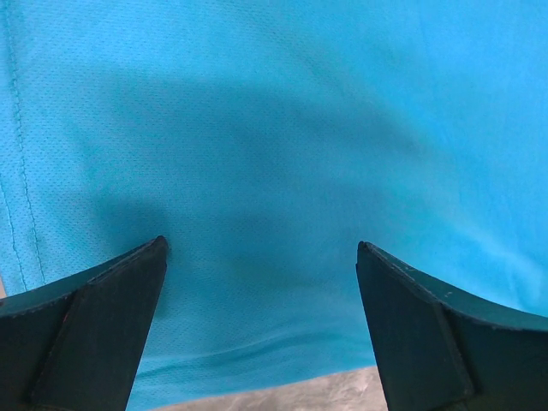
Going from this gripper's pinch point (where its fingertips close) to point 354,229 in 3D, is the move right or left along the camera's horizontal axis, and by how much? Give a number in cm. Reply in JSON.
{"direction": "right", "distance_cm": 4.8}

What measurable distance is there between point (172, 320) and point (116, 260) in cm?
6.3

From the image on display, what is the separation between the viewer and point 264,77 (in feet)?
0.460

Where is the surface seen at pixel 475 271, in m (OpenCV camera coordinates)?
(0.126, 0.039, 0.206)

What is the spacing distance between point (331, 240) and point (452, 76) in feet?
0.326

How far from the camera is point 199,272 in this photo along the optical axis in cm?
16.1

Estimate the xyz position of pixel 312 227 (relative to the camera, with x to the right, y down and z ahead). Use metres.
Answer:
(0.020, 0.010, 0.168)

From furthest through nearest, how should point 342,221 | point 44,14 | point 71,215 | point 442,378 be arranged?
point 342,221
point 71,215
point 44,14
point 442,378

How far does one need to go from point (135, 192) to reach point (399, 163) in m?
0.126

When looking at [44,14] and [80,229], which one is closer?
[44,14]

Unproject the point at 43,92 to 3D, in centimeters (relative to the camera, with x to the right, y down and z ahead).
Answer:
(-8.5, -4.3, 12.3)

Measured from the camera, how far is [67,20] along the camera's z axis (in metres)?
0.119

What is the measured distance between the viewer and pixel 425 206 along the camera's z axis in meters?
0.181

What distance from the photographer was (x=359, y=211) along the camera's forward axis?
0.172 m

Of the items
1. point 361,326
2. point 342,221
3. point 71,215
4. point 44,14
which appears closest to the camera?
point 44,14

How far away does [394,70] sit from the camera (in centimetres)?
15.3

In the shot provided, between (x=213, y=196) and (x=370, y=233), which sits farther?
(x=370, y=233)

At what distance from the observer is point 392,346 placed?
0.104m

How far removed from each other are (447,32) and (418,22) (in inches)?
0.65

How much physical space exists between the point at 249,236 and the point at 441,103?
11.5 cm

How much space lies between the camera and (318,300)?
0.183 meters

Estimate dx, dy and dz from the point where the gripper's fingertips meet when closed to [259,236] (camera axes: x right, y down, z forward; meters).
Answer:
(-0.001, -0.004, 0.014)

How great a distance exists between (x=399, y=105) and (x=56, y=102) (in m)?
0.146

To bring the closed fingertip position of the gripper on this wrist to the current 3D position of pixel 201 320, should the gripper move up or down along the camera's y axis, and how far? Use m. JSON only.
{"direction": "down", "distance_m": 0.040}

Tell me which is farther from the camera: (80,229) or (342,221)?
(342,221)

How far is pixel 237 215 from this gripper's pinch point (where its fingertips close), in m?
0.019

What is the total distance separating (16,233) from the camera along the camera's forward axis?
5.37 inches
